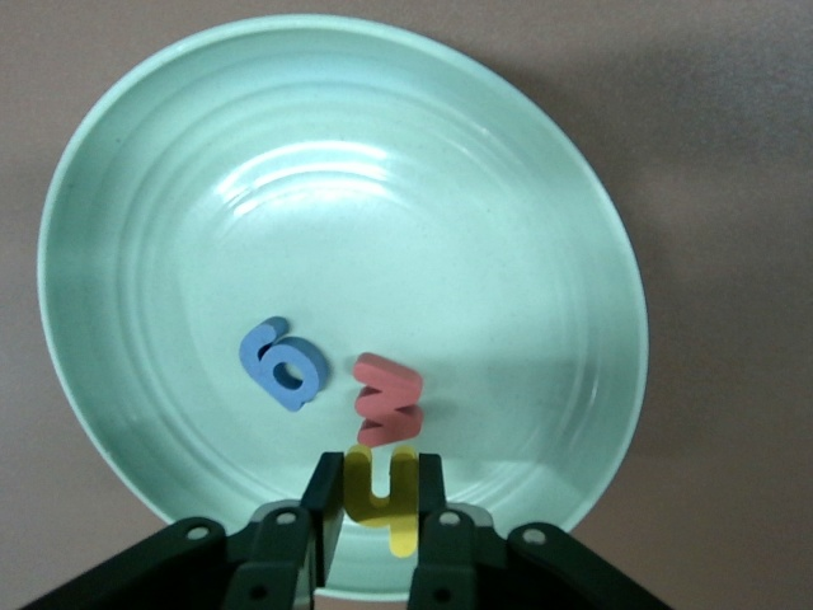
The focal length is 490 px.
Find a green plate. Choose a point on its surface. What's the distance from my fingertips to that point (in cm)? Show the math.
Where the fingertips would meet: pixel (379, 496), depth: about 16.4 cm
Green plate: pixel (153, 191), depth: about 16.2 cm
Ahead = object depth - fingertip depth = 16.2 - 16.4 = -0.2 cm
Right of the fingertips: about -7.5 cm
Down from the fingertips: about -10.2 cm
Distance = sqrt(ahead^2 + right^2 + down^2) = sqrt((-0.2)^2 + (-7.5)^2 + (-10.2)^2) = 12.7 cm
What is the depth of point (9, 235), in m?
0.190
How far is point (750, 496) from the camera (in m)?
0.176
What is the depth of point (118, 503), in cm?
23.1
